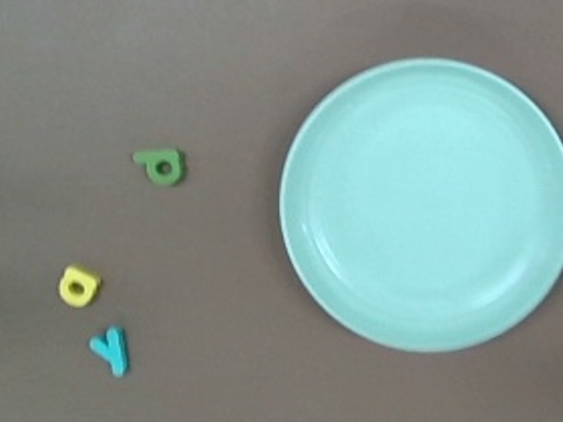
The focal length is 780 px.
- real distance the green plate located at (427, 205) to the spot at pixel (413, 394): 0.141 m
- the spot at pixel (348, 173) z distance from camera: 0.542 m
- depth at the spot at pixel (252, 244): 0.570 m
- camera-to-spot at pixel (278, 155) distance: 0.554 m
